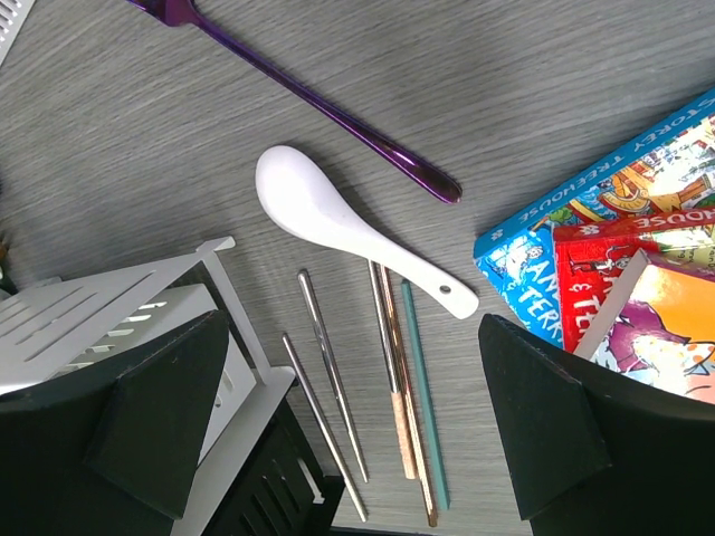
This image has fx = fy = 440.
Prompt: So how far away from us is the purple fork near column 314, row 101 in this picture? A rough figure will do. Say it as you would aloud. Don't guess: give not visible if it isn't shown.
Response: two hundred six millimetres

Prompt: Not the pixel distance, the real one: how far is the point at column 28, row 408 from the point at column 394, row 207? A rough figure will do. Say it as you would aloud.
Response: one hundred eighty millimetres

Prompt: How far apart are the white soup spoon near column 336, row 218 and the point at column 277, row 440 in real space, point to point? A rough figure will do. Say it as you would aloud. Don't guess: give not visible if it isn't shown.
Response: one hundred sixty-four millimetres

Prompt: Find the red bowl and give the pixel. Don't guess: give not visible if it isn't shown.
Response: not visible

